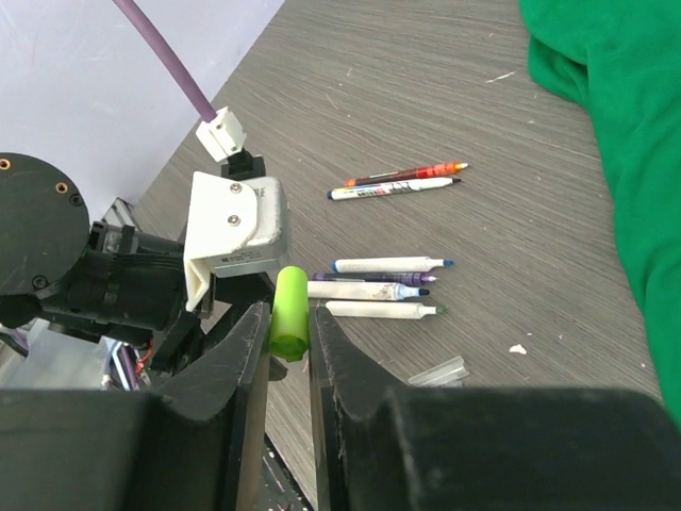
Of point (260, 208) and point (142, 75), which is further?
point (142, 75)

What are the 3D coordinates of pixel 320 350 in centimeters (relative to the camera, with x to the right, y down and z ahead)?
(-0.5, 2.1, 10.2)

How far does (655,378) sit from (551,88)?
0.738ft

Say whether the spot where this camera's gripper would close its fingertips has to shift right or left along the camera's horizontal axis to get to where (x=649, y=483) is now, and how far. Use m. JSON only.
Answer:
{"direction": "right", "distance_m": 0.037}

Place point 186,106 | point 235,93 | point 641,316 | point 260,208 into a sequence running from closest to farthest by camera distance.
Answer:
point 260,208, point 641,316, point 235,93, point 186,106

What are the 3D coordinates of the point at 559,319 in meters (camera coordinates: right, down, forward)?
(0.141, 0.042, 0.312)

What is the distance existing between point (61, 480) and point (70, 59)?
74.7cm

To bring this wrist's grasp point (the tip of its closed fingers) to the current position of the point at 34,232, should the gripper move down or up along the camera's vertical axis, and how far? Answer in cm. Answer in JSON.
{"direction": "up", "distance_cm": 2.9}

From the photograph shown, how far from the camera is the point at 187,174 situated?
0.653 meters

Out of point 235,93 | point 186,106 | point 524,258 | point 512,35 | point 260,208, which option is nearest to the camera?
point 260,208

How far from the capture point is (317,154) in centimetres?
51.1

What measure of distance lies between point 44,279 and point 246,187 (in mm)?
94

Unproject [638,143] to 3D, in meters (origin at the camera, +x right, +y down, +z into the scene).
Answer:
(0.176, -0.066, 0.289)

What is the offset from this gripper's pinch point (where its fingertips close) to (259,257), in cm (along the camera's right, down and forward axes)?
(-2.1, -1.9, 6.6)

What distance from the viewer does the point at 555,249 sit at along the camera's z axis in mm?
332

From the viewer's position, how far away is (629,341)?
28.7 centimetres

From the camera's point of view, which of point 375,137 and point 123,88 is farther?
point 123,88

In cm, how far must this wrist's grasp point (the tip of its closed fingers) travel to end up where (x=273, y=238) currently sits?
6.4

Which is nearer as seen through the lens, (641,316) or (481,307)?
(641,316)

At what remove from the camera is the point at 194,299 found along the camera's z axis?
0.226 meters

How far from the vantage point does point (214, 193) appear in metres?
0.211

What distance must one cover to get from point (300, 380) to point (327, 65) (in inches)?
15.02

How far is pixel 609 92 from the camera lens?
0.307 meters

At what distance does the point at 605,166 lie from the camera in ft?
1.030

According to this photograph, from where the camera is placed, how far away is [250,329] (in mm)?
115

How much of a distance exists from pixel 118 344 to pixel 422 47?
0.510 metres

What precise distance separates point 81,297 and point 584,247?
314 mm
